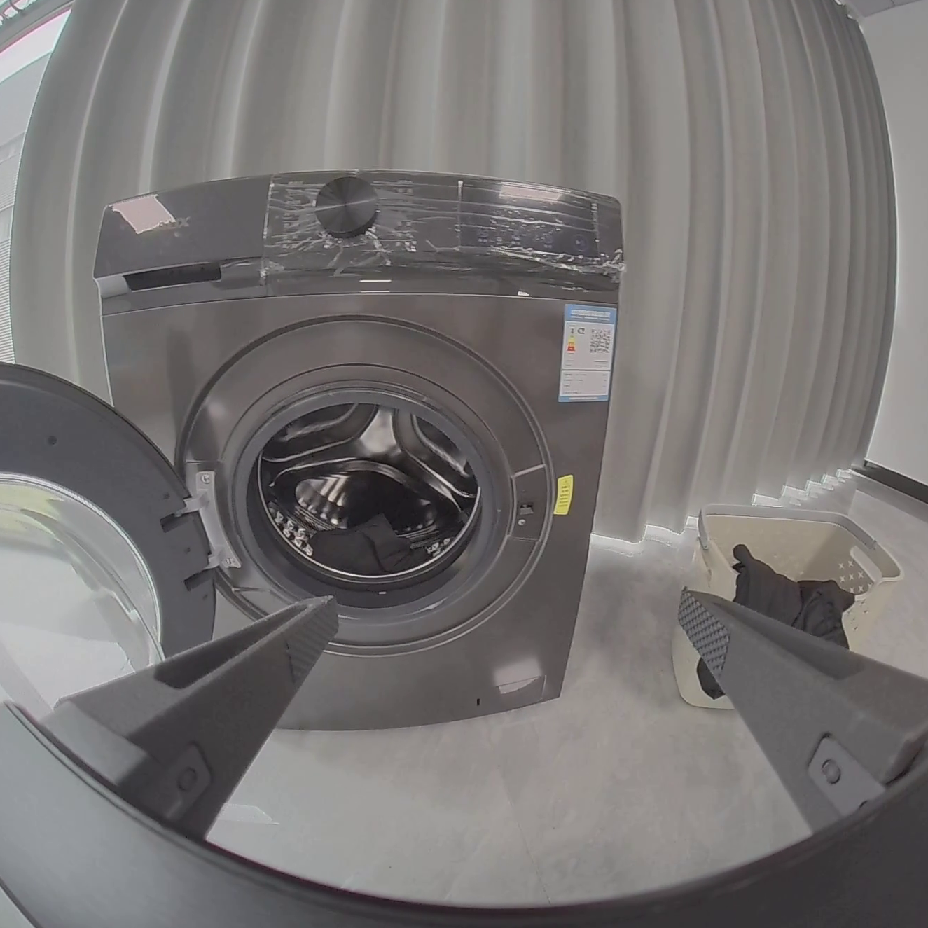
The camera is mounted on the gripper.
The washing machine at <363, 374> or the basket at <820, 546>, farther from camera?
1) the basket
2) the washing machine
=> 1) the basket
The blue-and-white label at <592, 326> — real length?
1) 0.057 metres
2) 0.111 metres
3) 0.215 metres
=> 2) 0.111 metres
Using depth, how far is the blue-and-white label at <592, 326> from the washing machine at <363, 374>?
1) 0.372 metres
2) 0.254 metres
3) 0.545 metres
=> 2) 0.254 metres
